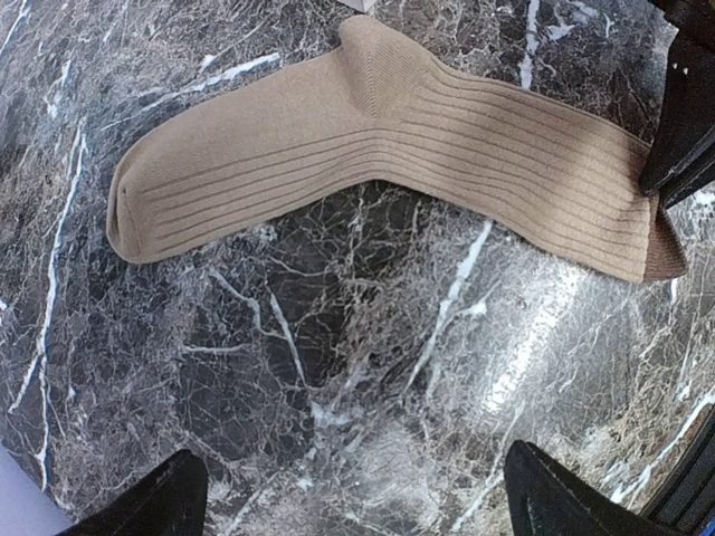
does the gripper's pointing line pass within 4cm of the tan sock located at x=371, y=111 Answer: No.
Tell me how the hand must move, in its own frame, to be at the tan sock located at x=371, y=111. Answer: Right by 0.7cm, up by 8.6cm and forward by 11.7cm.
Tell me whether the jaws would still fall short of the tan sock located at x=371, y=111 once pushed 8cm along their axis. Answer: Yes.
